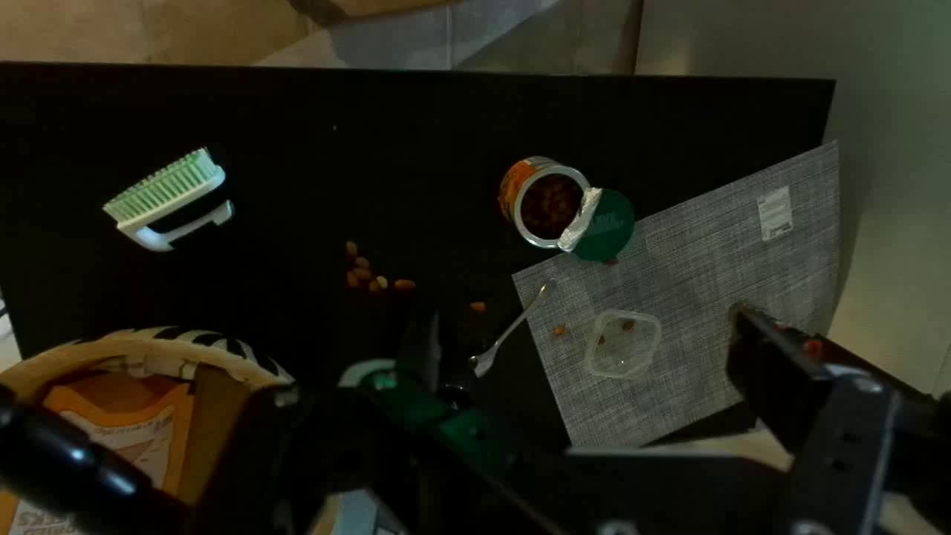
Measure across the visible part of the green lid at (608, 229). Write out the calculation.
Real size ≈ 8.0 cm
Edges: (593, 260), (625, 197)
Size in the image = √((625 - 593)² + (260 - 197)²) = 71 px
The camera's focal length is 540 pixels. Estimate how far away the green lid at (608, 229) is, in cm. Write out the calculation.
Depth = focal length · real size / size in the image = 540 · 8.0 / 71 = 60.8 cm
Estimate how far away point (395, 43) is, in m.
1.064
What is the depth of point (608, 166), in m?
0.613
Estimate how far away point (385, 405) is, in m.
0.107
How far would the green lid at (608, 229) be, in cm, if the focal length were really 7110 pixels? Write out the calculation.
Depth = focal length · real size / size in the image = 7110 · 8.0 / 71 = 801.1 cm
